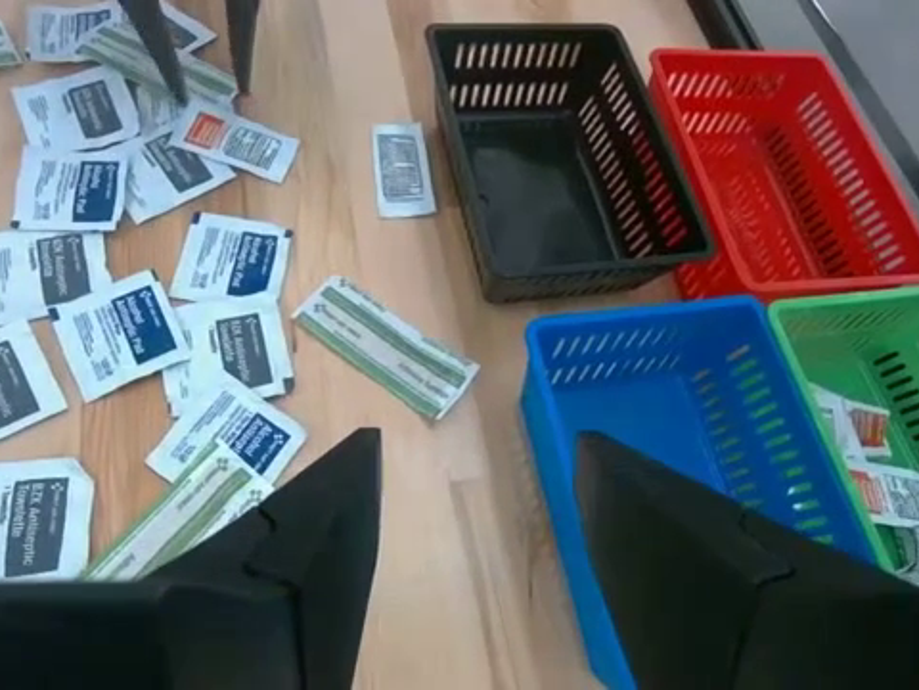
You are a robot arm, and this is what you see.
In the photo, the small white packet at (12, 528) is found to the left of the gripper.
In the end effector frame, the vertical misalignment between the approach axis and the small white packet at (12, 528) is ten centimetres down.
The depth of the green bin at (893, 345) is thirty-two centimetres.
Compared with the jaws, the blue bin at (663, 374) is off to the right.
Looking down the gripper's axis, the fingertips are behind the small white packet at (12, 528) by eleven centimetres.
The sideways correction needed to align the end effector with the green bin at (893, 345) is twenty-four centimetres right.
